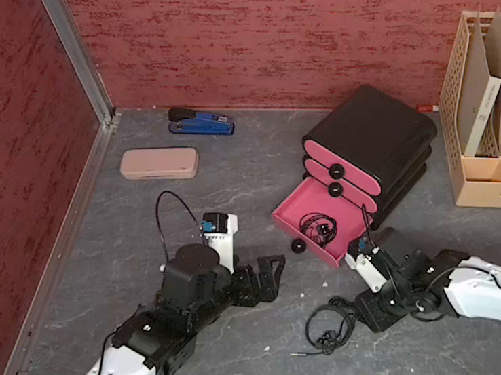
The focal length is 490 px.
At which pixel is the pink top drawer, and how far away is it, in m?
(357, 176), 0.901 m
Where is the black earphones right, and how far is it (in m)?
(328, 342), 0.868 m
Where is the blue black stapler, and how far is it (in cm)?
(182, 119), 117.1 cm
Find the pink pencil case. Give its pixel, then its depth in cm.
(137, 163), 110.8 cm
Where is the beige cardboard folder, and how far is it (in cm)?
(482, 93), 90.1 cm
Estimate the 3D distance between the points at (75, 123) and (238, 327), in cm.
62.3
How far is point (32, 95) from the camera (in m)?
0.959
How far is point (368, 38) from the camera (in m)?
1.101
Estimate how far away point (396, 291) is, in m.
0.741
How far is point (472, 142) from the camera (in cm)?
99.7
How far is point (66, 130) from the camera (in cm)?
109.9
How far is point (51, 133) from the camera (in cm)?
102.7
